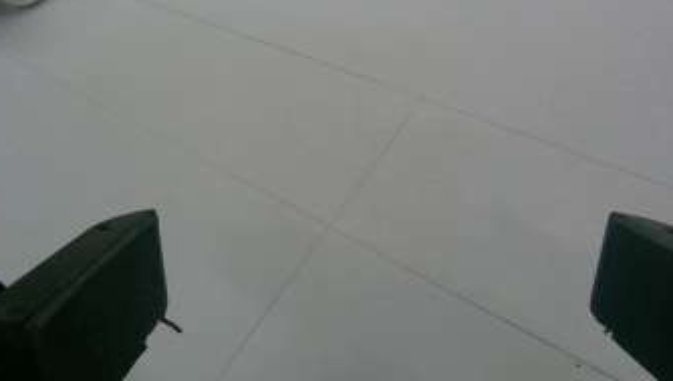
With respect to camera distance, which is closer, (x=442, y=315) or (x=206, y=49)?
(x=442, y=315)

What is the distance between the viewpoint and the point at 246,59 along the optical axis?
0.285m

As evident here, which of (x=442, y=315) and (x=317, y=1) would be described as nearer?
(x=442, y=315)

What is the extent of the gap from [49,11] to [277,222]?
0.288m

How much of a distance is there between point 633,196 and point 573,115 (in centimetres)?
5.2

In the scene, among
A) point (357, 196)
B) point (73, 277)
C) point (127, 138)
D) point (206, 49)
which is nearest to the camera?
point (73, 277)

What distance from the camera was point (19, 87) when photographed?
30.3 centimetres

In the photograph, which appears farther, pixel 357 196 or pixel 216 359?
pixel 357 196

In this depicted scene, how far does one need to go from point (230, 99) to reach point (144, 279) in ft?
0.650

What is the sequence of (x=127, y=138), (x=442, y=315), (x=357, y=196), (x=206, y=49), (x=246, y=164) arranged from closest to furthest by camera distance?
(x=442, y=315) < (x=357, y=196) < (x=246, y=164) < (x=127, y=138) < (x=206, y=49)

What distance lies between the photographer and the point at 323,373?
0.176 meters

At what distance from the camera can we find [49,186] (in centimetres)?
25.0

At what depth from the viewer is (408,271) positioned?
0.194 metres

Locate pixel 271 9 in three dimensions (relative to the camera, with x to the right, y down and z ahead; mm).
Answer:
(-46, -127, 310)

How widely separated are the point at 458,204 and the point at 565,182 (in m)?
0.051

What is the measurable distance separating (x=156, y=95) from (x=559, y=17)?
0.831 feet

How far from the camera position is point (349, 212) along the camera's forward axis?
0.701 ft

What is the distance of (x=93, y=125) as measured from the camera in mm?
272

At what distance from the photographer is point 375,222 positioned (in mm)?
209

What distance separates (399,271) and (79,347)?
5.76 inches

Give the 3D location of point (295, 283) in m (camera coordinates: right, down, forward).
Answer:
(-0.019, 0.042, 0.198)

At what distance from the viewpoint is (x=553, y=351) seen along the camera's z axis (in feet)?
0.550

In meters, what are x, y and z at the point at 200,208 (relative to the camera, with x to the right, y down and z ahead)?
(-0.071, 0.010, 0.228)
